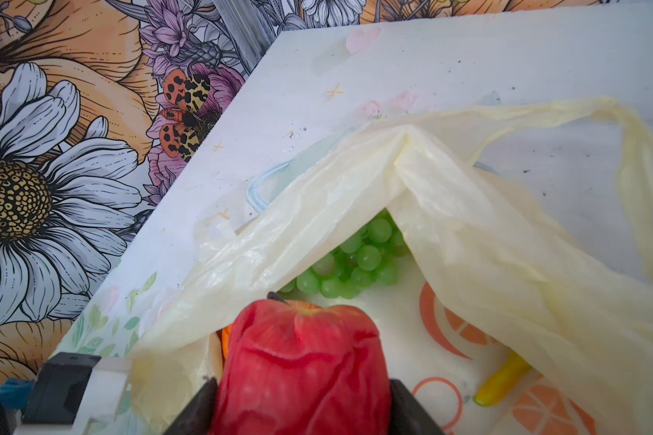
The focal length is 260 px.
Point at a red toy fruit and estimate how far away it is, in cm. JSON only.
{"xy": [303, 396], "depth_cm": 7.3}
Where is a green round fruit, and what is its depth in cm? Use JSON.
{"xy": [308, 283], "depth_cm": 20.2}
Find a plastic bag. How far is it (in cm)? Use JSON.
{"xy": [432, 191], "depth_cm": 11.2}
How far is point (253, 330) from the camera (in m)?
0.087
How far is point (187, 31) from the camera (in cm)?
44.1
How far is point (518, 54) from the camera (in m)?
0.257
